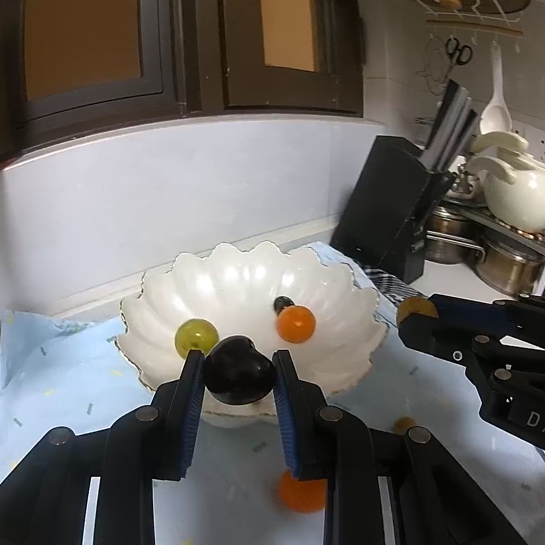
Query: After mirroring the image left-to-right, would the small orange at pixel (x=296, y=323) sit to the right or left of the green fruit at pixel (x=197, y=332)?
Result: Left.
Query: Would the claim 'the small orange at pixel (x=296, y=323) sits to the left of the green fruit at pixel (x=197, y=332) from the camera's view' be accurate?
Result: No.
